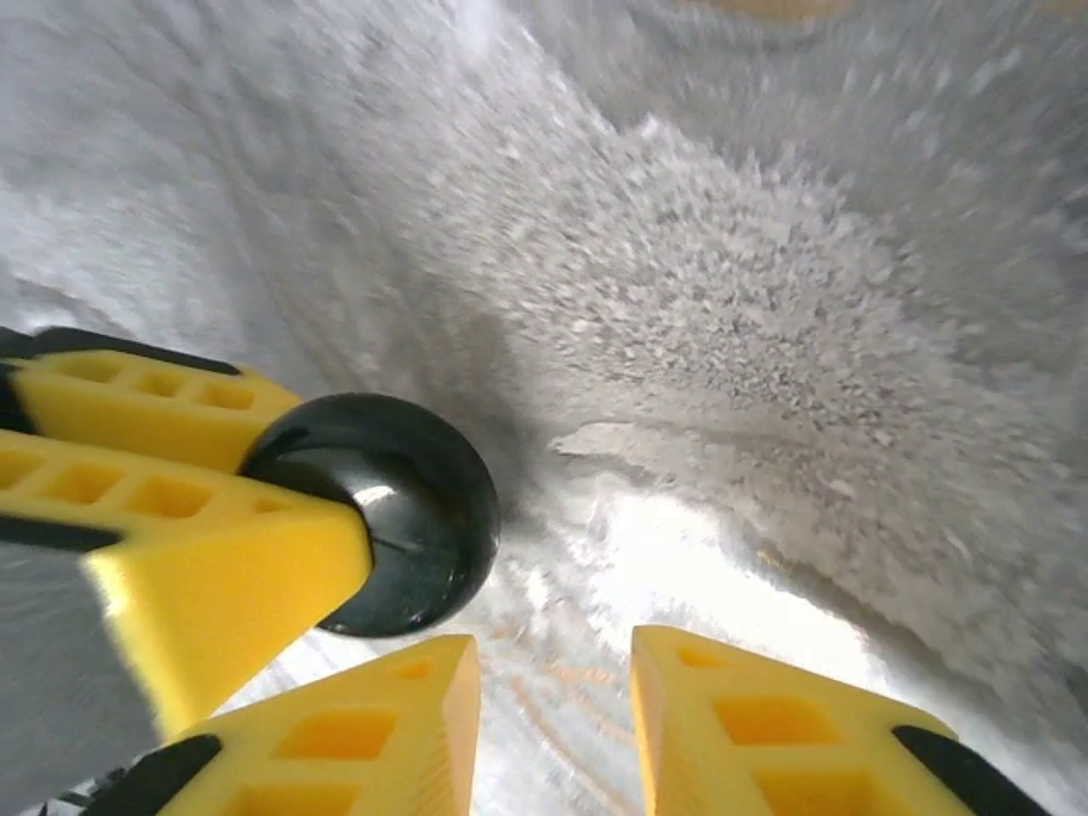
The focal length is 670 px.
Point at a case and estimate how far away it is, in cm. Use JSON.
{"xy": [400, 510], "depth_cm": 11.1}
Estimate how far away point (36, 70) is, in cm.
24.8
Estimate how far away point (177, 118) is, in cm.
18.8
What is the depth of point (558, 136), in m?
0.108
